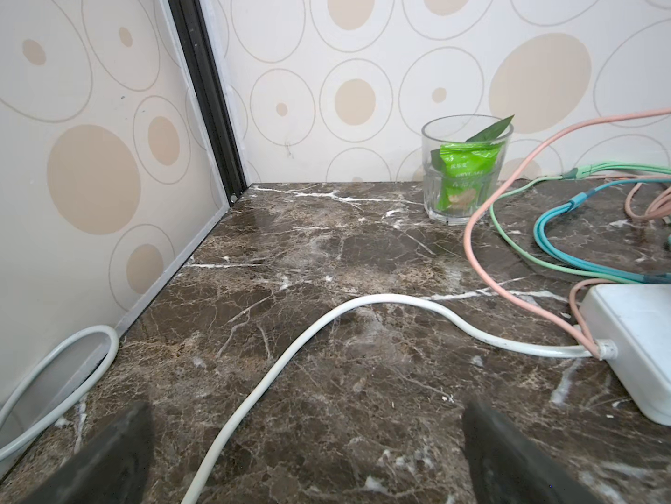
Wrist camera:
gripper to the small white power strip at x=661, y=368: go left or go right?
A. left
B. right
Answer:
B
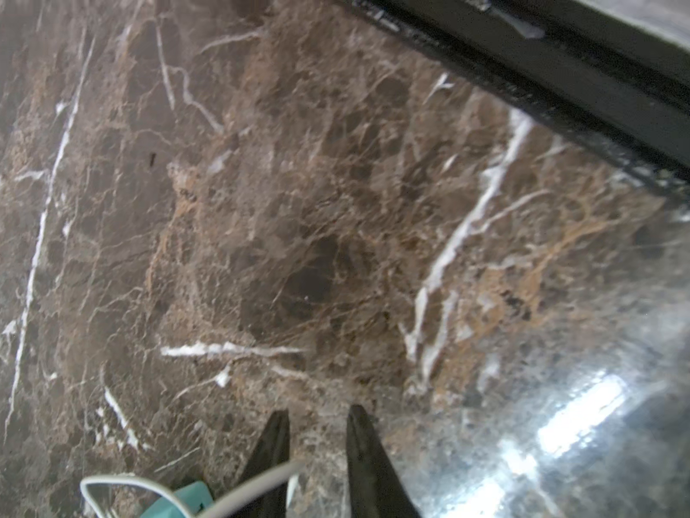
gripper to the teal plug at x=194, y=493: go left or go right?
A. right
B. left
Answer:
B
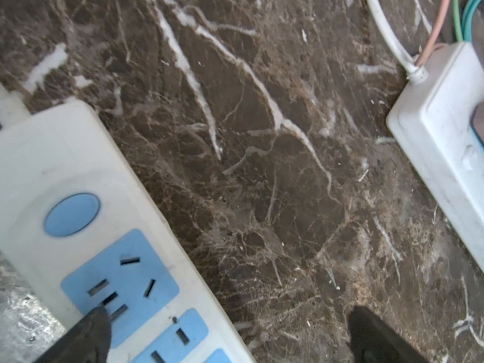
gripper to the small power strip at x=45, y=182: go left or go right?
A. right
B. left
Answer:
B
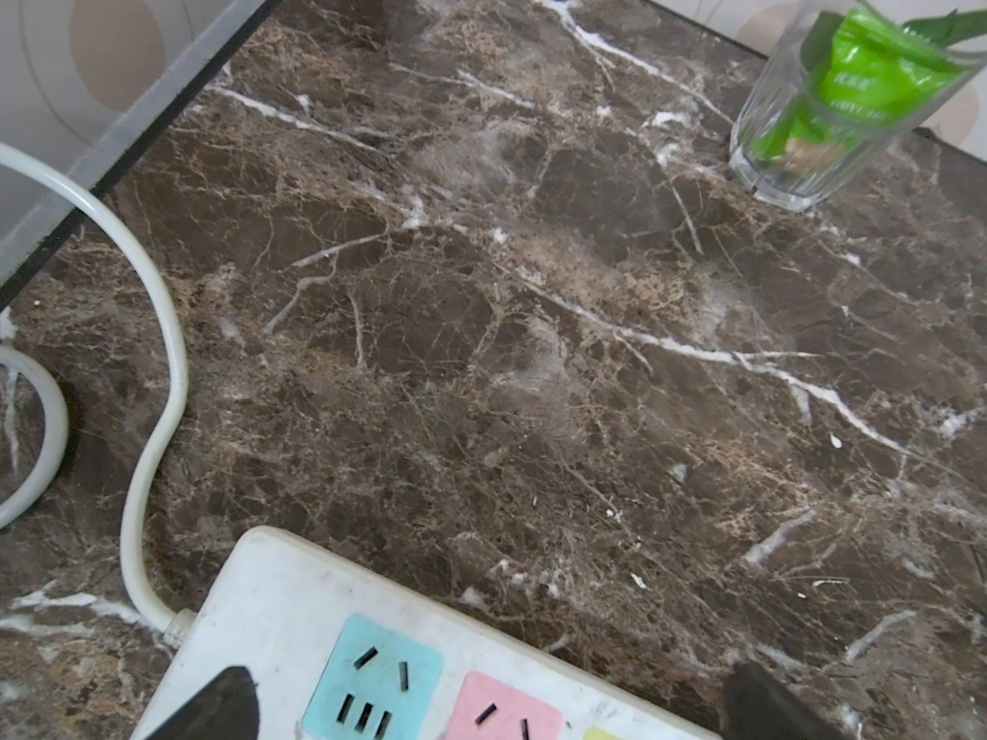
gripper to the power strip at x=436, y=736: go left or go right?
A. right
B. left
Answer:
B
